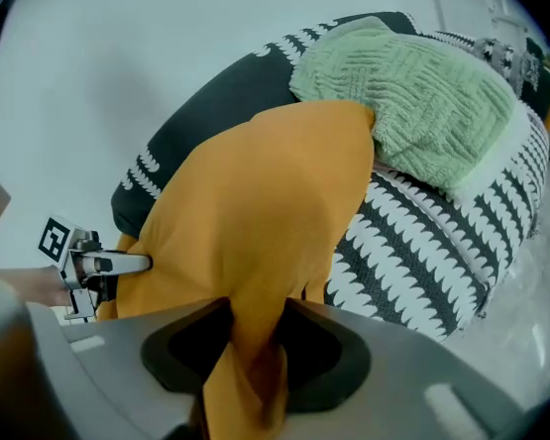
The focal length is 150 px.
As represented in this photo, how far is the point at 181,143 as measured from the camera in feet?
1.199

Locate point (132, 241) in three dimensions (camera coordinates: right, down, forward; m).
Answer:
(-0.558, 0.080, 0.432)

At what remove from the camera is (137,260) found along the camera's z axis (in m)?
0.162

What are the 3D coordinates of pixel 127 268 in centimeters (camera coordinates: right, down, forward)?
(-20.8, 6.8, 14.7)

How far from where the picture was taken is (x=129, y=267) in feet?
0.491

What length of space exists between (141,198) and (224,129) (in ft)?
1.236

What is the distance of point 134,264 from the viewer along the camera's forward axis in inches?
6.19

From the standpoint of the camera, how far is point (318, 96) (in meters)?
0.290

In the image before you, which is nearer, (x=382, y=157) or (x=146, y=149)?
(x=382, y=157)

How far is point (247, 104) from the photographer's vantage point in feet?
1.152

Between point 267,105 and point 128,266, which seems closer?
point 128,266

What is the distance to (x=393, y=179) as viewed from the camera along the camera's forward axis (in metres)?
0.221

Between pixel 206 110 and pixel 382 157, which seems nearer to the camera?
pixel 382 157

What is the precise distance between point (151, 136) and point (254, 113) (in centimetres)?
34.5

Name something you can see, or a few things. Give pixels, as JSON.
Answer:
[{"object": "pillow", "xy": [262, 195]}]

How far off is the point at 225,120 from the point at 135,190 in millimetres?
394

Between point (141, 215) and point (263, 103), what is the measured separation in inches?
22.12

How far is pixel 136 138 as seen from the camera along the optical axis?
336 millimetres
